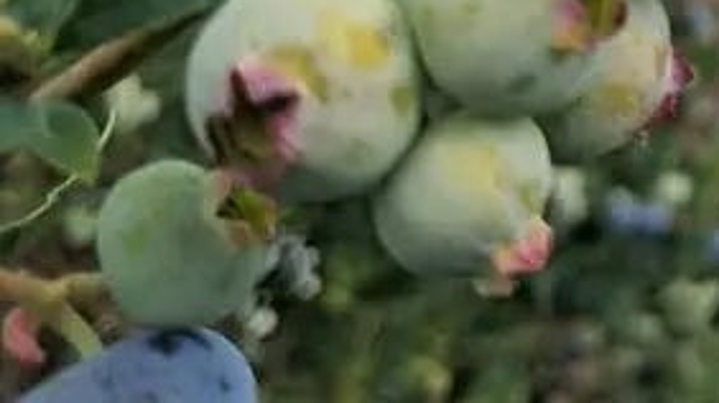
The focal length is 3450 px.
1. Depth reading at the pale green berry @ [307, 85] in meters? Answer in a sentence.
The pale green berry @ [307, 85] sits about 0.199m away.
